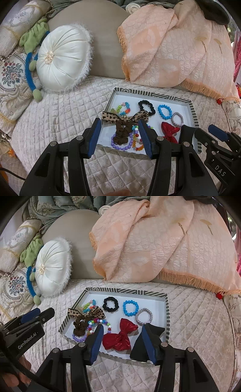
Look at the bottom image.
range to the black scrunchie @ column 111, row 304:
34.5 centimetres
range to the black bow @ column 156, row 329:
22.0 centimetres
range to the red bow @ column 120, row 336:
23.6 centimetres
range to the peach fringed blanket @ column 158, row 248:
28.3 centimetres
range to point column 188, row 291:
33.5 centimetres
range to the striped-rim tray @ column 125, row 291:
34.4 centimetres
